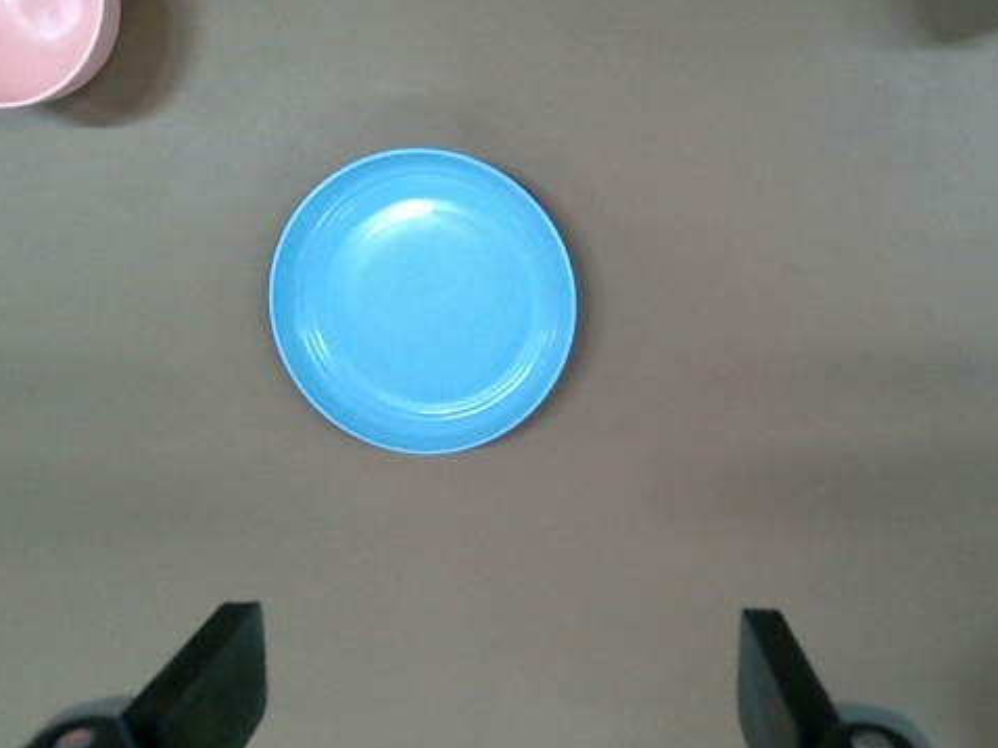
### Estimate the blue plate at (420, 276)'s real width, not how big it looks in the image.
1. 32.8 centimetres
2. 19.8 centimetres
2.

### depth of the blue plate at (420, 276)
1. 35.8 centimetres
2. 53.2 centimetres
2.

